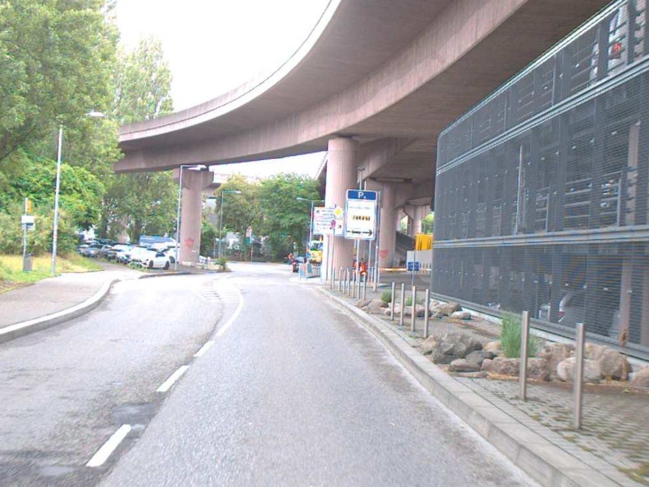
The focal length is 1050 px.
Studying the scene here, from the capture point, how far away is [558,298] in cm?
2181

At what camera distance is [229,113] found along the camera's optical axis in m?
79.6

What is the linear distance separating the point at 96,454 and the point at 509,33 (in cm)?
2773

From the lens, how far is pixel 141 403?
11.2 meters

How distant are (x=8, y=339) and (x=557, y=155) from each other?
11.7m

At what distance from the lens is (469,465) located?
8181mm

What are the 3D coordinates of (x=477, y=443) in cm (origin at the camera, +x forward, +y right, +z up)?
(909, 133, -166)

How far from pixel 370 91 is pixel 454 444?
4916 cm

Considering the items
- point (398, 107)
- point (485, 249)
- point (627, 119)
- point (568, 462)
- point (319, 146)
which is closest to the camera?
point (568, 462)

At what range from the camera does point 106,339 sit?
19.4m

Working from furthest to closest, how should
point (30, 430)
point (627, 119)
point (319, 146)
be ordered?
point (319, 146) → point (627, 119) → point (30, 430)

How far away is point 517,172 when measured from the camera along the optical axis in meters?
26.1

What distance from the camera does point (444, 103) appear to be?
50418 millimetres

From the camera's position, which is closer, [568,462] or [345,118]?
[568,462]

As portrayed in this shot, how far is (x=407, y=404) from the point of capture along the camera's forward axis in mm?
11588

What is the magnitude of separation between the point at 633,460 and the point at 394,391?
5103 mm

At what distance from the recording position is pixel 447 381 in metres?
12.4

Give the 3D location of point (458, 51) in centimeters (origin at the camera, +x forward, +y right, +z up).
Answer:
(3844, 488, 670)

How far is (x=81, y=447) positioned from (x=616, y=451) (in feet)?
13.9

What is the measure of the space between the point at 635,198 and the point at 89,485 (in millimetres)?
12289

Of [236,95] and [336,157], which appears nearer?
[336,157]

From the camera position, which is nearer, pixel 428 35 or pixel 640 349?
pixel 640 349

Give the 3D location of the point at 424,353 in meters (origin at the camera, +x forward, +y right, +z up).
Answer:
(16.25, 1.55, -1.63)
